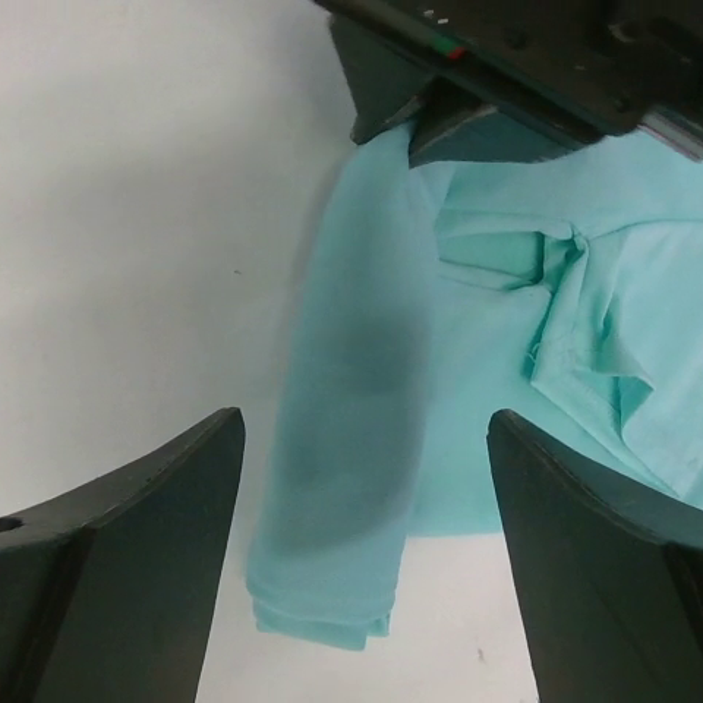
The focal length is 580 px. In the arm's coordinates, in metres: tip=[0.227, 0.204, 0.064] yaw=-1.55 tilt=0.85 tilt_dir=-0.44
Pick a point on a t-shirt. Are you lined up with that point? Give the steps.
T-shirt: at (346, 440)
Where the gripper would land, going straight down: (337, 406)
Gap right in the image: about 0.003 m
Gap up in the image: about -0.010 m
Image right, in the arm's axes = (cos(yaw), sin(yaw)) = (cos(-1.55), sin(-1.55)) = (0.021, -1.000)
Image up, in the arm's axes = (-sin(yaw), cos(yaw)) = (1.000, 0.021)
Move = gap right * image right + gap up * image up = 0.003 * (0.021, -1.000) + (-0.010) * (1.000, 0.021) = (-0.010, -0.003) m
New position = tip + move = (0.227, 0.204) + (-0.010, -0.003) = (0.217, 0.201) m
Length of the move = sqrt((-0.010)^2 + (-0.003)^2) = 0.010 m
Lined up (within 0.02 m)? 0.010 < 0.02, so yes
